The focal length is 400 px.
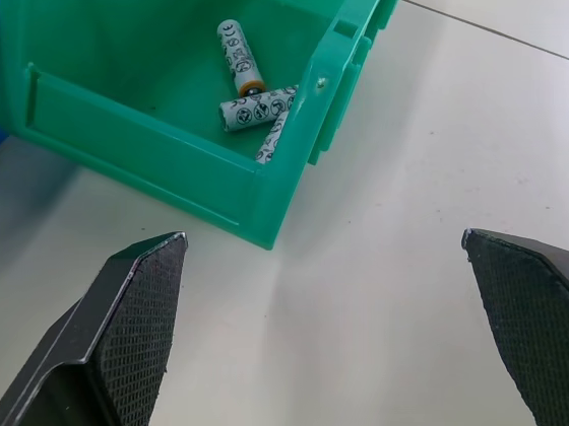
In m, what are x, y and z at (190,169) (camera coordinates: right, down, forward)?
(-0.037, -0.017, 0.155)

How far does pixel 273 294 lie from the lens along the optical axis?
0.179 metres

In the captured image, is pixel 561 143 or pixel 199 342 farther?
pixel 561 143

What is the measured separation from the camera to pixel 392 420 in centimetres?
16.2

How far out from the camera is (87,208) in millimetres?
183

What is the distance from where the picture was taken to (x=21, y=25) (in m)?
0.145

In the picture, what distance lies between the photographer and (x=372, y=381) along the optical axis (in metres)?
0.168

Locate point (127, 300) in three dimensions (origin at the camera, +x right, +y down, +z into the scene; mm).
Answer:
(-27, 15, 66)

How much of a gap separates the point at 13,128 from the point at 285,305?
0.139m

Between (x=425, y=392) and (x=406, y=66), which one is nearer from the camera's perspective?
(x=425, y=392)

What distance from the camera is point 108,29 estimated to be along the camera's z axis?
0.192m

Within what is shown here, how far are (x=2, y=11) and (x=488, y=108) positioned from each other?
0.265 m

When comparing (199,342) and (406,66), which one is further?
(406,66)

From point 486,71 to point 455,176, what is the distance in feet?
0.337

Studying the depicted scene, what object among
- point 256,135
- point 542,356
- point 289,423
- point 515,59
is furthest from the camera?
point 515,59

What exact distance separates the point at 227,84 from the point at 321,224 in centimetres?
10.0

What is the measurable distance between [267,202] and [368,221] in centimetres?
7.4

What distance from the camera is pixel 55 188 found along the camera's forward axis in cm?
18.6

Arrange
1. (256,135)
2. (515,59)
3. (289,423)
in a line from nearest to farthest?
(289,423), (256,135), (515,59)

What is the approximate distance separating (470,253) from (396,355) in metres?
0.090

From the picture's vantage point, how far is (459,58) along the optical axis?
0.933 ft

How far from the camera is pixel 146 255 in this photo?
0.079 meters

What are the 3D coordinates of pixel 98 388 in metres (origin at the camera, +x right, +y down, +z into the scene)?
(-0.027, 0.026, 0.057)
